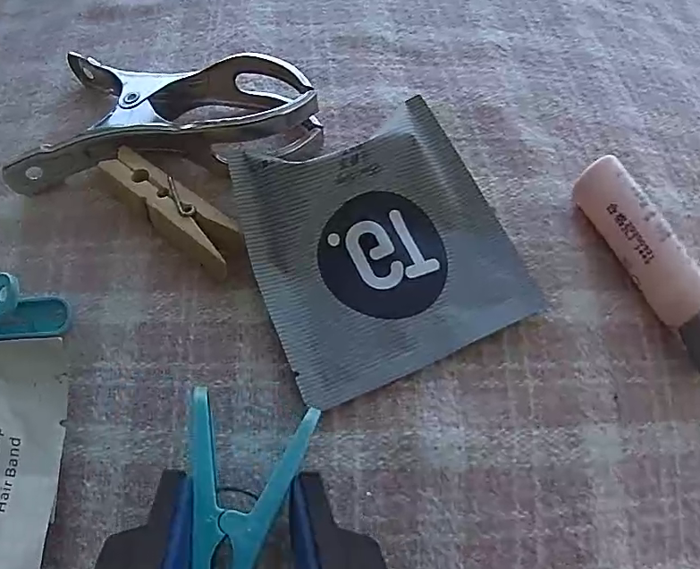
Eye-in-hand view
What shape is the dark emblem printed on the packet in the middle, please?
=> The dark emblem is round.
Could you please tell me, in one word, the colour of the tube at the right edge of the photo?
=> Pink
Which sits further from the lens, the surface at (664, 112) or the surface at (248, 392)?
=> the surface at (664, 112)
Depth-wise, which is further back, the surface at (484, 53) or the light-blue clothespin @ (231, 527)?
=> the surface at (484, 53)
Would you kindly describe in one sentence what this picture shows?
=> A gripper holds a teal clothespin over a plaid cloth on which lie a grey packet, a metal clamp, a wooden clothespin, a pink tube and a partly visible packet with a teal clip.
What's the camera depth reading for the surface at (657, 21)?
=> 22.5 cm
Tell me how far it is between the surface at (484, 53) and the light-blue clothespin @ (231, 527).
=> 18.8 cm
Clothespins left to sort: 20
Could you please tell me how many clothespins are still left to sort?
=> 20 clothespins
